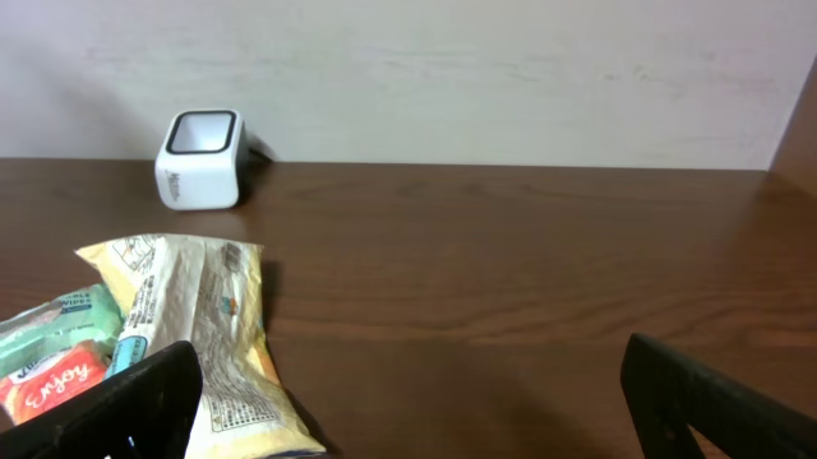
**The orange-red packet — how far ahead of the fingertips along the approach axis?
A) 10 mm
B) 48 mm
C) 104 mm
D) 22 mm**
C) 104 mm

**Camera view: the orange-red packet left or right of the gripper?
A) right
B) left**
B) left

